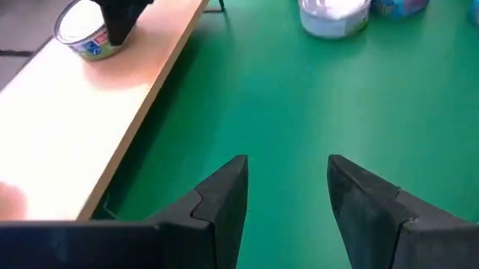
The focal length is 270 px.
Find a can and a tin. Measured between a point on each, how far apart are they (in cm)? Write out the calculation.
Can: pixel (80, 31), depth ≈ 28.4 cm
Tin: pixel (334, 2), depth ≈ 31.7 cm
Offset across the image ≈ 27.9 cm
Depth offset = 31.7 - 28.4 = 3.3 cm
Total distance = √(offset across the image² + depth offset²) = √(27.9² + 3.3²) = 28.1 cm
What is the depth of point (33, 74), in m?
0.318
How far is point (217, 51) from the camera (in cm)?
35.2
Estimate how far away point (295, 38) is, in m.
0.341
